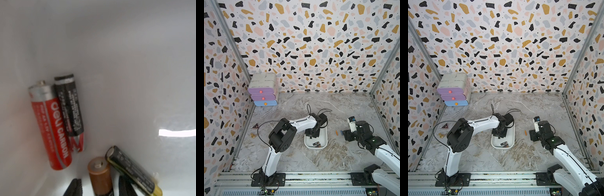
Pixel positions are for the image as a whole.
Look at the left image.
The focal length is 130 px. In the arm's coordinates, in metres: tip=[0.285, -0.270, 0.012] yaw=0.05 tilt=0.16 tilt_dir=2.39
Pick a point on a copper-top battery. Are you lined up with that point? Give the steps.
Copper-top battery: pixel (100, 177)
Where the gripper would land: (101, 185)
Gap right in the image: about 0.001 m
Gap up in the image: about 0.018 m
Image right, in the arm's axes = (cos(yaw), sin(yaw)) = (cos(0.05), sin(0.05)) = (0.999, 0.050)
Image up, in the arm's axes = (-sin(yaw), cos(yaw)) = (-0.050, 0.999)
Move = gap right * image right + gap up * image up = 0.001 * (0.999, 0.050) + 0.018 * (-0.050, 0.999) = (0.000, 0.018) m
New position = tip + move = (0.285, -0.270) + (0.000, 0.018) = (0.285, -0.252) m
Length of the move = sqrt(0.000^2 + 0.018^2) = 0.018 m
Lined up (within 0.02 m)? 0.018 < 0.02, so yes
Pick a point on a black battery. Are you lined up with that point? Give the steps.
Black battery: pixel (71, 110)
Where the gripper would land: (101, 185)
Gap right in the image: about -0.015 m
Gap up in the image: about 0.056 m
Image right, in the arm's axes = (cos(yaw), sin(yaw)) = (cos(0.05), sin(0.05)) = (0.999, 0.050)
Image up, in the arm's axes = (-sin(yaw), cos(yaw)) = (-0.050, 0.999)
Move = gap right * image right + gap up * image up = -0.015 * (0.999, 0.050) + 0.056 * (-0.050, 0.999) = (-0.018, 0.055) m
New position = tip + move = (0.285, -0.270) + (-0.018, 0.055) = (0.267, -0.215) m
Length of the move = sqrt((-0.018)^2 + 0.055^2) = 0.058 m
Lined up (within 0.02 m)? 0.058 >= 0.02, so no
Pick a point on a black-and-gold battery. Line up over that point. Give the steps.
Black-and-gold battery: pixel (135, 175)
Where the gripper would land: (101, 185)
Gap right in the image: about 0.022 m
Gap up in the image: about 0.018 m
Image right, in the arm's axes = (cos(yaw), sin(yaw)) = (cos(0.05), sin(0.05)) = (0.999, 0.050)
Image up, in the arm's axes = (-sin(yaw), cos(yaw)) = (-0.050, 0.999)
Move = gap right * image right + gap up * image up = 0.022 * (0.999, 0.050) + 0.018 * (-0.050, 0.999) = (0.021, 0.019) m
New position = tip + move = (0.285, -0.270) + (0.021, 0.019) = (0.306, -0.251) m
Length of the move = sqrt(0.021^2 + 0.019^2) = 0.028 m
Lined up before moving (within 0.02 m)? 0.028 >= 0.02, so no
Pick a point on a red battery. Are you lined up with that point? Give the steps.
Red battery: pixel (50, 126)
Where the gripper would land: (101, 185)
Gap right in the image: about -0.027 m
Gap up in the image: about 0.048 m
Image right, in the arm's axes = (cos(yaw), sin(yaw)) = (cos(0.05), sin(0.05)) = (0.999, 0.050)
Image up, in the arm's axes = (-sin(yaw), cos(yaw)) = (-0.050, 0.999)
Move = gap right * image right + gap up * image up = -0.027 * (0.999, 0.050) + 0.048 * (-0.050, 0.999) = (-0.029, 0.047) m
New position = tip + move = (0.285, -0.270) + (-0.029, 0.047) = (0.256, -0.223) m
Length of the move = sqrt((-0.029)^2 + 0.047^2) = 0.055 m
Lined up (within 0.02 m)? 0.055 >= 0.02, so no
